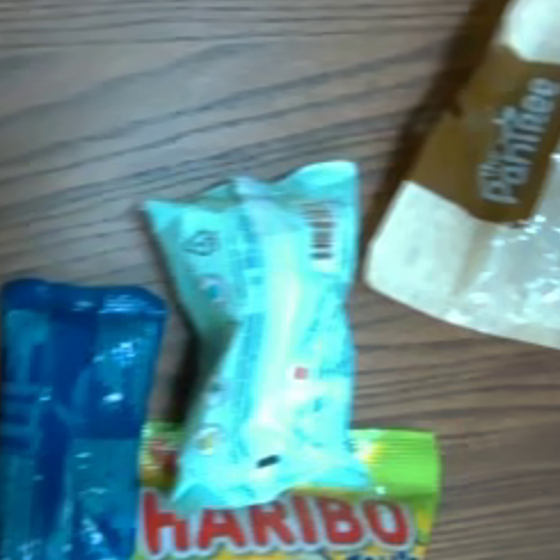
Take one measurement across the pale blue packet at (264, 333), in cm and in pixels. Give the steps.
Actual size ≈ 12.1 cm
Endpoints: (251, 178), (279, 495)
Size in the image = √((279 − 251)² + (495 − 178)²) = 318 px
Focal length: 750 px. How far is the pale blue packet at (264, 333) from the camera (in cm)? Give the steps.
Distance from the camera = focal length × actual size / size in the image = 750 × 12.1 / 318 = 28.5 cm
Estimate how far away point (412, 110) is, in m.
0.309
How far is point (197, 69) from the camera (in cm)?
29.2
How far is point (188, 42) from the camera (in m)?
0.291
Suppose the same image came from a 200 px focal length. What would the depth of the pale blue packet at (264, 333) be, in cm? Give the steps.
Distance from the camera = focal length × actual size / size in the image = 200 × 12.1 / 318 = 7.6 cm
